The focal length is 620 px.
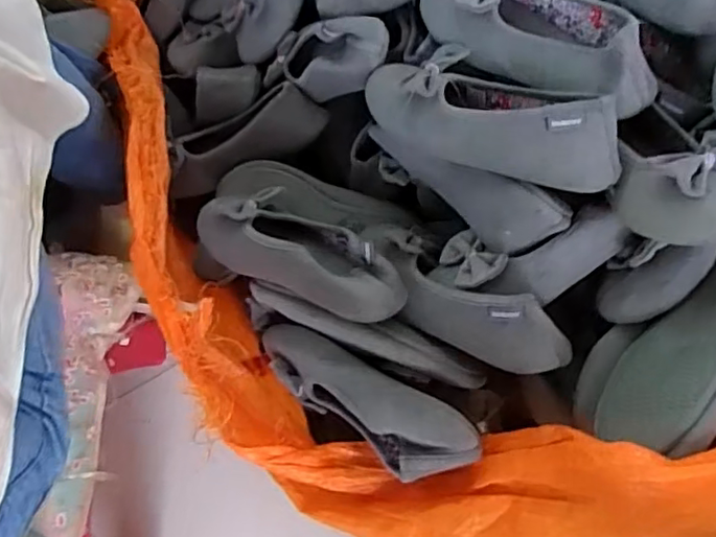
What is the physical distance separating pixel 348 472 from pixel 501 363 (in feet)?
0.58

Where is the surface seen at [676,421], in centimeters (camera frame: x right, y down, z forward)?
(22.7, 10.9, 43.2)

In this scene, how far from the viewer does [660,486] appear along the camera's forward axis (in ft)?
1.33

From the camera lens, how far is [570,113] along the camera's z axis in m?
0.49

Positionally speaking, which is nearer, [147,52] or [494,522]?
[494,522]

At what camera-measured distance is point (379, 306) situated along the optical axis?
53.9 cm

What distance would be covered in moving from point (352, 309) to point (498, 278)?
127mm

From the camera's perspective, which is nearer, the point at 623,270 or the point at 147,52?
the point at 623,270

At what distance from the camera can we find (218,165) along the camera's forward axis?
72.7cm

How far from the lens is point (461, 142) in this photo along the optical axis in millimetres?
534

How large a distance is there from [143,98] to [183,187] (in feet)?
0.35

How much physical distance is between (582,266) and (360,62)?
28.7cm

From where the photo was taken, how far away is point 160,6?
2.637 ft

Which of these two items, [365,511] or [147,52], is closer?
[365,511]

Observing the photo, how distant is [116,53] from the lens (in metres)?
0.74

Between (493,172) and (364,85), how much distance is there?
0.18m

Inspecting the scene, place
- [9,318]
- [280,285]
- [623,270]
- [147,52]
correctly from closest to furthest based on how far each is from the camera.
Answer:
[9,318]
[623,270]
[280,285]
[147,52]

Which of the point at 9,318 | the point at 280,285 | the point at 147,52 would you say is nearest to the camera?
the point at 9,318

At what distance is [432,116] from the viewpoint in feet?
1.78

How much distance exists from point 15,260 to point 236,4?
0.41 meters

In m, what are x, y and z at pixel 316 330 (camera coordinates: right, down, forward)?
(-0.039, 0.059, 0.590)

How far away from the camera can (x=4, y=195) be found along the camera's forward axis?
19.86 inches

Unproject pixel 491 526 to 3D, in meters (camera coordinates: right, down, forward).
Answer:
(0.109, 0.210, 0.503)
